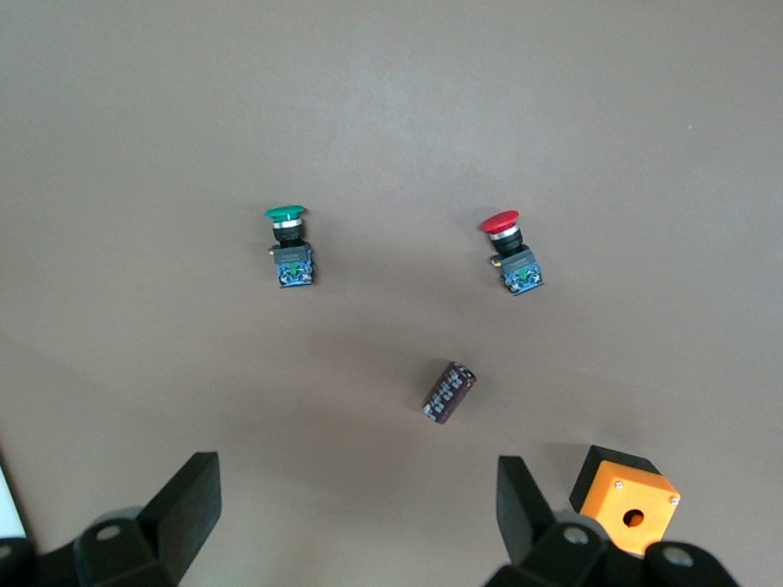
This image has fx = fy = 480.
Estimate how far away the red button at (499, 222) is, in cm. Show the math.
Actual span ~ 3.7 cm
Endpoints: (484, 230), (519, 213)
Apparent span = sqrt((519 - 484)**2 + (230 - 213)**2) = 39 px
Depth = focal length * actual span / apparent span = 480 * 3.7 / 39 = 45.5 cm
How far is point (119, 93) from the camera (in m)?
0.466
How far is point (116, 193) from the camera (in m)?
0.489
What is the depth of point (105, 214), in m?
0.494
